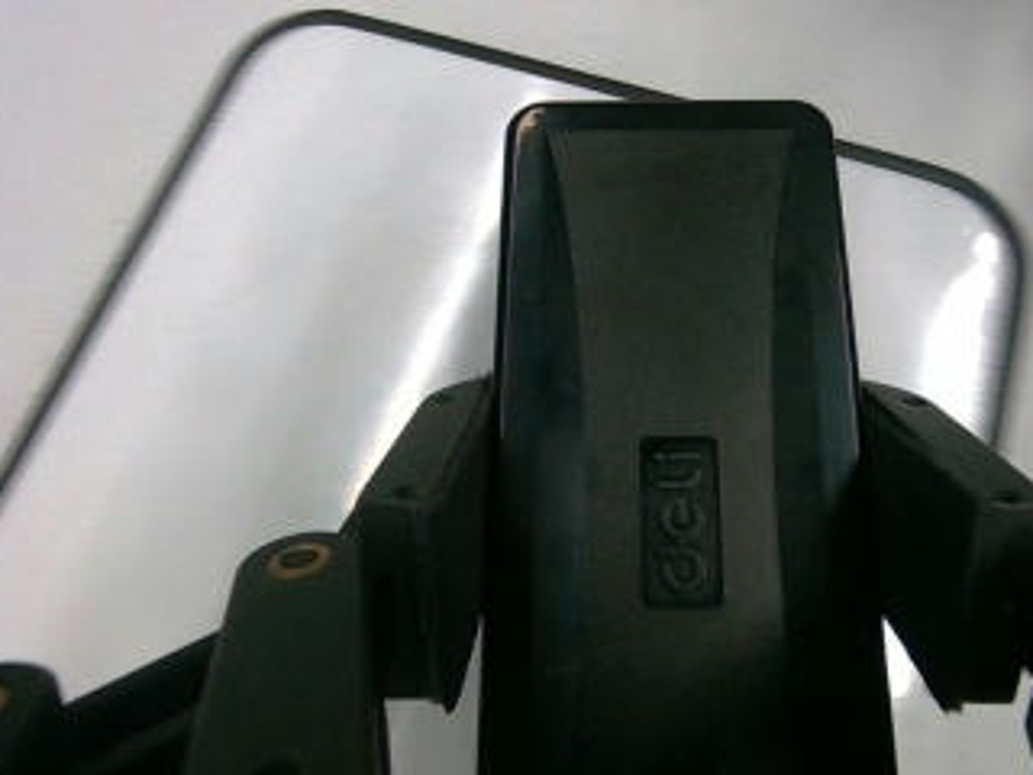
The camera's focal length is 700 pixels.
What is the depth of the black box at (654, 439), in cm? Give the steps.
Real span ≈ 4.2 cm
Opposite edges: (498, 439), (857, 439)
Span in the image = 857 - 498 = 359 px
Depth = focal length · real span / span in the image = 700 · 4.2 / 359 = 8.2 cm
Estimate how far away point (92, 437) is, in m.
0.129
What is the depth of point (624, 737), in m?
0.073
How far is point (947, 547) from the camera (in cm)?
6.8
